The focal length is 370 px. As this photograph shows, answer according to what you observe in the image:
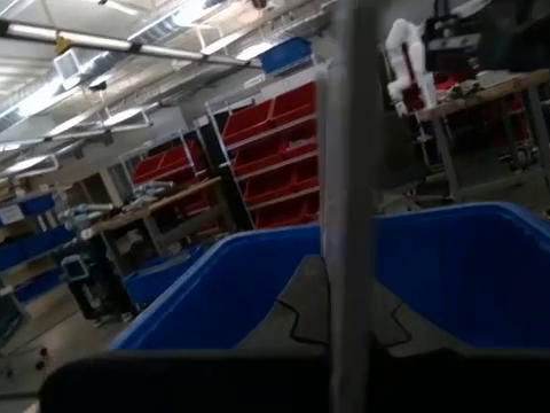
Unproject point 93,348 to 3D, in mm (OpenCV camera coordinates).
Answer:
(-1504, 1176, 3124)

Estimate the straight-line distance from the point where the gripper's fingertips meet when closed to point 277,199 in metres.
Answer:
3.492

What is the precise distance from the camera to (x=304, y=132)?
11.188 ft

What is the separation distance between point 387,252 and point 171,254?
298.0cm

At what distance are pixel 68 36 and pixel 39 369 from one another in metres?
2.625

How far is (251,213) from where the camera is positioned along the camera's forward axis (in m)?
3.780

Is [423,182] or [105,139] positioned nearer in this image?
[423,182]

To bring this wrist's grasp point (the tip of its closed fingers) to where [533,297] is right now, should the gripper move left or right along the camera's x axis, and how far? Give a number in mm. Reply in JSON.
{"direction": "right", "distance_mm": 264}

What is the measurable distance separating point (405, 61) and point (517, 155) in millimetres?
1263

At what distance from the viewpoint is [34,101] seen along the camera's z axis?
455.2cm

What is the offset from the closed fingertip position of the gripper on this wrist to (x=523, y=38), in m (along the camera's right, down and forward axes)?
(0.205, -0.170, 0.208)

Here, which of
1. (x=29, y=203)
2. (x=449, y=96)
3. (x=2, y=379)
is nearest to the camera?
(x=449, y=96)

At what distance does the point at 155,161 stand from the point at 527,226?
4727mm

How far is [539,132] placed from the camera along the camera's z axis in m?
2.229

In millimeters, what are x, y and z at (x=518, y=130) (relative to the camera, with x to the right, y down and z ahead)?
(1940, -607, 2833)

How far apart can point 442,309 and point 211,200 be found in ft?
11.834

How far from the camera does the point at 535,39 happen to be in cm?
32.3

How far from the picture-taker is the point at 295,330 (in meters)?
0.063

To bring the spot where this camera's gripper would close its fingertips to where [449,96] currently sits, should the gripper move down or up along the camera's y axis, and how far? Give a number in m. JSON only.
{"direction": "up", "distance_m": 0.736}

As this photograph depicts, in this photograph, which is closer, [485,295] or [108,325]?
[485,295]

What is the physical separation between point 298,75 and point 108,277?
252.3 cm

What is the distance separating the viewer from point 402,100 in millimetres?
2467

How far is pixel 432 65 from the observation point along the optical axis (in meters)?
0.401

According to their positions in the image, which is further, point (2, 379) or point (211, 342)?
point (2, 379)

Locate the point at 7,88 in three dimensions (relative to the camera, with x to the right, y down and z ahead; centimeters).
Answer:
(-313.9, -138.0, 449.4)

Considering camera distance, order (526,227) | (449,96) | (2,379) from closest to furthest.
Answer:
1. (526,227)
2. (449,96)
3. (2,379)

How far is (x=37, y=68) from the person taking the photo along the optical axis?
14.287 feet
